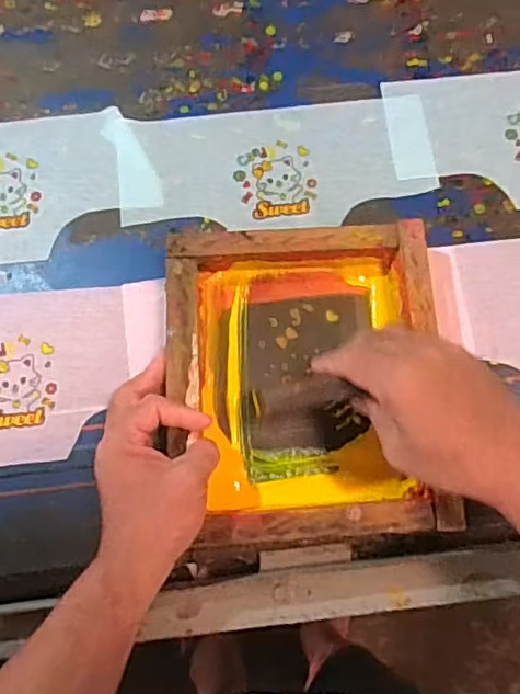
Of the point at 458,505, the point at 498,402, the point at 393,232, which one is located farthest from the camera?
the point at 393,232

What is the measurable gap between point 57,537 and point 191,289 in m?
0.250

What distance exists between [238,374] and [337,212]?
185 mm

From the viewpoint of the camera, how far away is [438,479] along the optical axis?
41.2cm

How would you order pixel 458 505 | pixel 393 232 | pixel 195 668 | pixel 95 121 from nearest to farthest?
pixel 458 505 → pixel 393 232 → pixel 95 121 → pixel 195 668

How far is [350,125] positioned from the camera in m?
0.629

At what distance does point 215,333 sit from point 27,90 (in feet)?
1.070

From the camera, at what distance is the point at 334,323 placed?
0.580 m

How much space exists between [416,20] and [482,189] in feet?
0.678

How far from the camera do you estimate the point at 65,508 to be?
573 mm

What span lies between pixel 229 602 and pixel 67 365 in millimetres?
242

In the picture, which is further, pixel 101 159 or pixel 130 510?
pixel 101 159

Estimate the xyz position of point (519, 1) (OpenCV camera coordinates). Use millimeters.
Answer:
(282, -375, 675)

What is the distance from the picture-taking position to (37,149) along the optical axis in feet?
2.020

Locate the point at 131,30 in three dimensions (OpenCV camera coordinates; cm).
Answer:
(-13.7, -33.9, 65.7)

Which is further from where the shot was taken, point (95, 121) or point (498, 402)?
point (95, 121)

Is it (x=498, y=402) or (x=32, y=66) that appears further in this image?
(x=32, y=66)

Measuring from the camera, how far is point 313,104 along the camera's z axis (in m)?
0.636

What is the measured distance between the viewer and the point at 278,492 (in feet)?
1.790

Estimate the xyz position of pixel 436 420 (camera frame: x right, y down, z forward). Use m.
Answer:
(0.110, 0.045, 0.406)

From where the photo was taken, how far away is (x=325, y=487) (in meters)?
0.545

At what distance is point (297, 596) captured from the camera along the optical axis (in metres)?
0.529

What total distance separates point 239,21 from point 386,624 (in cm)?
119.3
